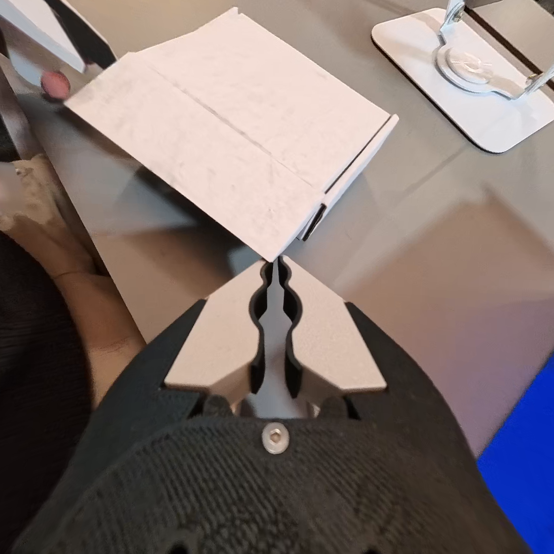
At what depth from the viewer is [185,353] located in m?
0.073

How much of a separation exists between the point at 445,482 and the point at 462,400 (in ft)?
0.573

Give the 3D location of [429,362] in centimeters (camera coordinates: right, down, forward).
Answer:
(11.6, 6.5, 17.7)

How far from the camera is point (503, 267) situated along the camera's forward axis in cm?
21.5

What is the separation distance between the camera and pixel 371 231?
0.206 m

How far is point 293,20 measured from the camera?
0.926 feet

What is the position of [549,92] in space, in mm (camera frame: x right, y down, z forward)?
(373, -252, 318)

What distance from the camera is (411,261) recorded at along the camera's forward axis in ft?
0.665

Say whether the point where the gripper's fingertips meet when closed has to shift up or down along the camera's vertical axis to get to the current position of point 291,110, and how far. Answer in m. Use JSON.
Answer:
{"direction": "up", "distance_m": 0.095}

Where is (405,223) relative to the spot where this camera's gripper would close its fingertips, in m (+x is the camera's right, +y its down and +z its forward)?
(0.118, -0.035, 0.062)

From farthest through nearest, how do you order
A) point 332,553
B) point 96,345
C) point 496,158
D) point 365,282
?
point 496,158
point 96,345
point 365,282
point 332,553

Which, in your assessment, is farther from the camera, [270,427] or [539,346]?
[539,346]

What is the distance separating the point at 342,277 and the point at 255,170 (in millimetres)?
106

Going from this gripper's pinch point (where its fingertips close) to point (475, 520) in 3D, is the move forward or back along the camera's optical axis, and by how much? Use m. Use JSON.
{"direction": "back", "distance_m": 0.113}

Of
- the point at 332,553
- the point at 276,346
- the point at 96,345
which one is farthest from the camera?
the point at 96,345

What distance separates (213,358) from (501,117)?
0.416 m

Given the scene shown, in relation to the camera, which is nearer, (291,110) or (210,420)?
(210,420)

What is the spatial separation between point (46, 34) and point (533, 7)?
694 mm

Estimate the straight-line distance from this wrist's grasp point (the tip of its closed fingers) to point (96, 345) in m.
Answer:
0.193

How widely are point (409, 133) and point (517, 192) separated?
0.431 feet

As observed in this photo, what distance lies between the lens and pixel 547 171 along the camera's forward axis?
0.873 ft

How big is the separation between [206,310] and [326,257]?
12.6 centimetres

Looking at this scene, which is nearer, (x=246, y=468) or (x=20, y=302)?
(x=246, y=468)

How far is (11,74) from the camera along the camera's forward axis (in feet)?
0.651

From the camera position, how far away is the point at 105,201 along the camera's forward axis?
0.178 meters

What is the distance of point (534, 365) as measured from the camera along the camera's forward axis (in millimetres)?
189

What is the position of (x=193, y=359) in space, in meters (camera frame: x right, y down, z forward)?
(-0.025, 0.025, 0.071)
